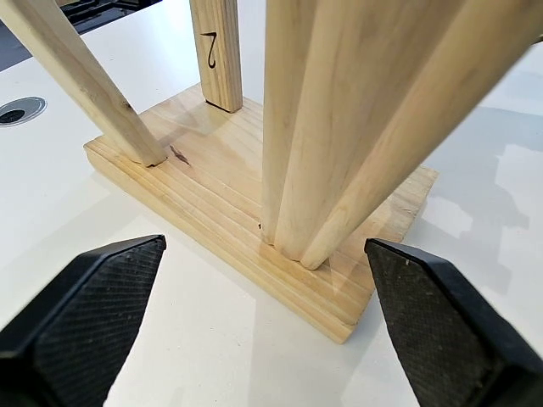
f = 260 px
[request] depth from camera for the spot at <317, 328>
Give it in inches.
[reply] 6.0 inches, roughly.
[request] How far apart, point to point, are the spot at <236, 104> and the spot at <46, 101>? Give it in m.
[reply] Best guess: 0.245 meters.
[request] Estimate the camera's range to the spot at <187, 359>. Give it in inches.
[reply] The depth is 5.7 inches.
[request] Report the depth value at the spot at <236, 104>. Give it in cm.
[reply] Depth: 22.6 centimeters.
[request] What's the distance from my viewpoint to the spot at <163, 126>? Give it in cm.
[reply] Somewhere near 19.7 centimeters.
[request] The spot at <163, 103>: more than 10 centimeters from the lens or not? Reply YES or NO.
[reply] YES
